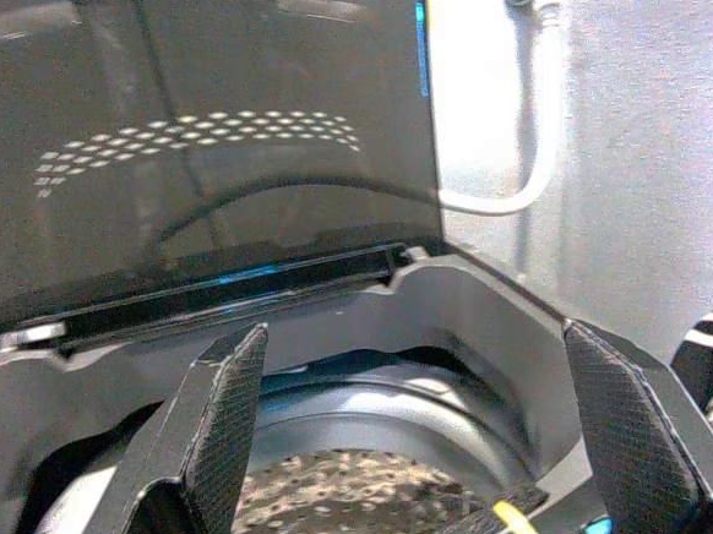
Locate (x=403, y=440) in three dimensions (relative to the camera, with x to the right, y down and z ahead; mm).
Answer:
(48, 178, 506)

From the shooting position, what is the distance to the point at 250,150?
42.8 cm

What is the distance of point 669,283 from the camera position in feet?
2.131

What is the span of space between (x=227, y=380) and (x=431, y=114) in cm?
43.0

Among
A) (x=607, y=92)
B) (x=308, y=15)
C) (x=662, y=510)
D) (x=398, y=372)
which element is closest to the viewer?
(x=662, y=510)

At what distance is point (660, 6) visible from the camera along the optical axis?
601 mm

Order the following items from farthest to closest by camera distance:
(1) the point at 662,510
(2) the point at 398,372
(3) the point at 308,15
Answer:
1. (2) the point at 398,372
2. (3) the point at 308,15
3. (1) the point at 662,510

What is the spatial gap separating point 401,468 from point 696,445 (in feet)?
1.449

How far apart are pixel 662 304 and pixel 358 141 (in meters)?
0.488

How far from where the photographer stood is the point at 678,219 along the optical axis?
62.4 centimetres

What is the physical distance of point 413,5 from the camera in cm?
43.9

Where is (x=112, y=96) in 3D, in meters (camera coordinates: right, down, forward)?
(-0.190, -0.133, 0.382)

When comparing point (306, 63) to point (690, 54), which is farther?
point (690, 54)

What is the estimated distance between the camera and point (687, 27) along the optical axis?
0.577 metres

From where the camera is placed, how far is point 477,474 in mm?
454

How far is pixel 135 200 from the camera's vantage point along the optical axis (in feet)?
1.342

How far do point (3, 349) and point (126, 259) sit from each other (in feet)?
0.379

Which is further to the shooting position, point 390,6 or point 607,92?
point 607,92

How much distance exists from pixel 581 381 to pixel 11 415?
1.344 ft

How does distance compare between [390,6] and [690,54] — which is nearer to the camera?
[390,6]

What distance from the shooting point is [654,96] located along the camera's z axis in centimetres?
62.7

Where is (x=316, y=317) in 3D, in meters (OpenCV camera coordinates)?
(-0.037, 0.047, 0.454)

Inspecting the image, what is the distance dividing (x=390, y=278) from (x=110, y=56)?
295mm
